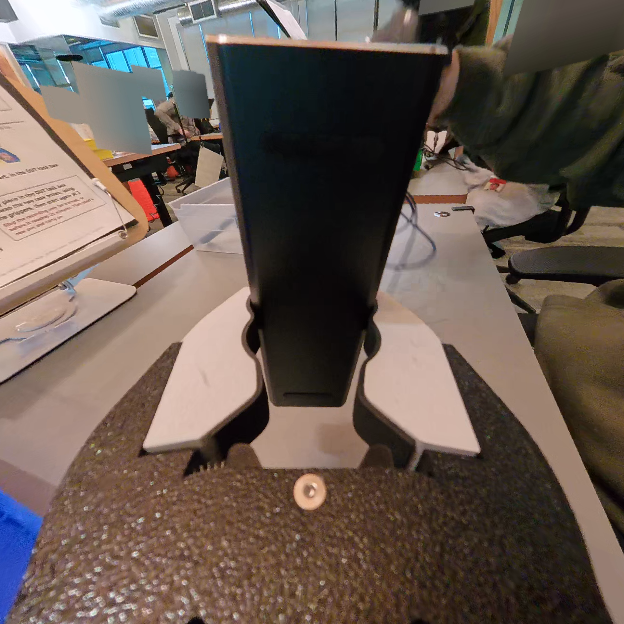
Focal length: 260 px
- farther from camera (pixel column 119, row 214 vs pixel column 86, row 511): pixel column 119, row 214
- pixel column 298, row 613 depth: 4 cm
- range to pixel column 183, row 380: 8 cm
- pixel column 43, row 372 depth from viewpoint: 32 cm
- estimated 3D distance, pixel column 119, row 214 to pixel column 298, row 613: 49 cm
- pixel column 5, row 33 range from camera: 452 cm
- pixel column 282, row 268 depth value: 9 cm
